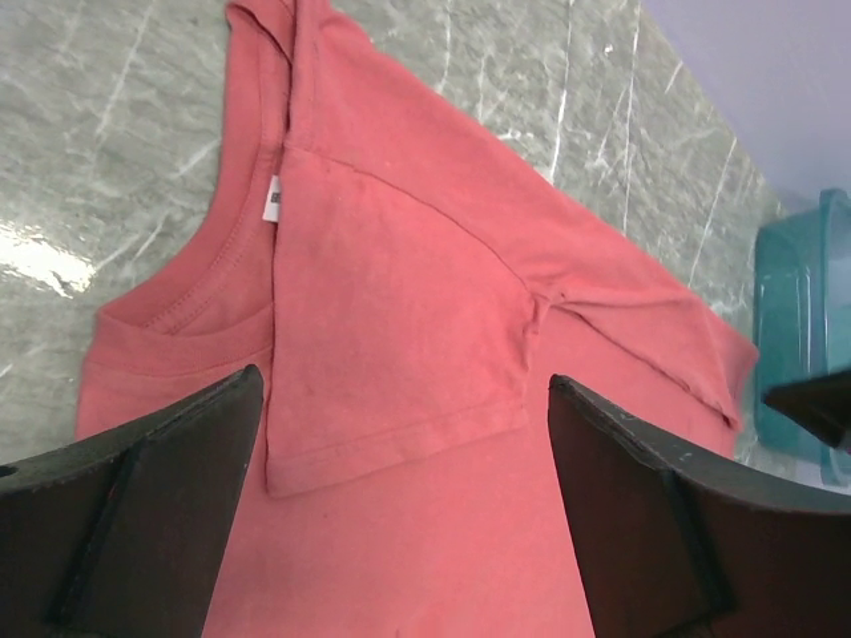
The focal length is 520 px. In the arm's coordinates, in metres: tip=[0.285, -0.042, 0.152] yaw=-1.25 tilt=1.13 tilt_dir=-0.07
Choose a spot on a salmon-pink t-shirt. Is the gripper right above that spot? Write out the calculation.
Salmon-pink t-shirt: at (427, 279)
Spot straight below the gripper: (236, 379)
Gap right in the picture: about 0.115 m
Gap up in the picture: about 0.063 m
Picture right, in the arm's axes = (cos(yaw), sin(yaw)) = (cos(-1.25), sin(-1.25)) = (0.315, -0.949)
Picture up, in the arm's axes = (-sin(yaw), cos(yaw)) = (0.949, 0.315)
Move = gap right * picture right + gap up * picture up = 0.115 * (0.315, -0.949) + 0.063 * (0.949, 0.315) = (0.096, -0.089) m
Target = tip + move = (0.285, -0.042) + (0.096, -0.089) = (0.381, -0.131) m
Length of the move = sqrt(0.096^2 + (-0.089)^2) = 0.131 m
Lined up (within 0.02 m)? 0.131 >= 0.02, so no
